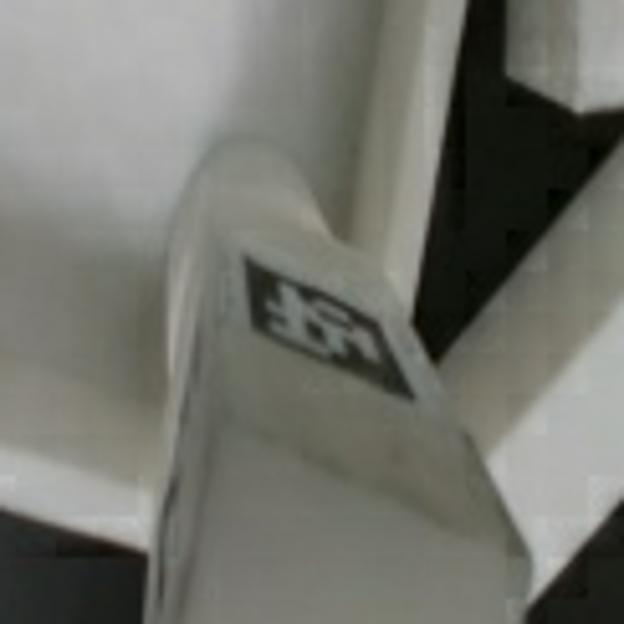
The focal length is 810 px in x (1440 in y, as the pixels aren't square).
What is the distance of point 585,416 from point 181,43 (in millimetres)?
86

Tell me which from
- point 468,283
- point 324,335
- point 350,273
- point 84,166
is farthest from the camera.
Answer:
point 468,283

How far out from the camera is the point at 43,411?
146mm

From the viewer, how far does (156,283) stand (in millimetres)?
161

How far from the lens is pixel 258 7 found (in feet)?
0.514

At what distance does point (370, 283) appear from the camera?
0.122 m

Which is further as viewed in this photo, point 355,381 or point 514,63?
point 514,63

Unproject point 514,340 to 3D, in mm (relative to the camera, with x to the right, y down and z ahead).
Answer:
(41, 3, 167)

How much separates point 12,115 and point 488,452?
0.096m

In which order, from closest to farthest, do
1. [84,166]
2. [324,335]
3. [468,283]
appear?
[324,335], [84,166], [468,283]

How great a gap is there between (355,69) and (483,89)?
2.9 cm

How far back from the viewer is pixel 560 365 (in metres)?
0.155

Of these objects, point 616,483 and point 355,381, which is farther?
point 616,483

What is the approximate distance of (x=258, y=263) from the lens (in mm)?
106

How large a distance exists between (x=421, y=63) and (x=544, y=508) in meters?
0.055

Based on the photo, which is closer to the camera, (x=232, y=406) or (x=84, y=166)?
(x=232, y=406)

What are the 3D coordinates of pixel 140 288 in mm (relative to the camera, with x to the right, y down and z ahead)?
(-34, -3, 160)

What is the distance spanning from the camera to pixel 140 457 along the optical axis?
0.148 metres

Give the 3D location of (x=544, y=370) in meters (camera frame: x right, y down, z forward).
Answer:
(0.044, 0.006, 0.156)

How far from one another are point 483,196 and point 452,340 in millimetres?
19

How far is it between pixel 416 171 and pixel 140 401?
6.3 cm

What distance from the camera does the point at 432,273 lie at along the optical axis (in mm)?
176

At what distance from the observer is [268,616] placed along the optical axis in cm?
7.0
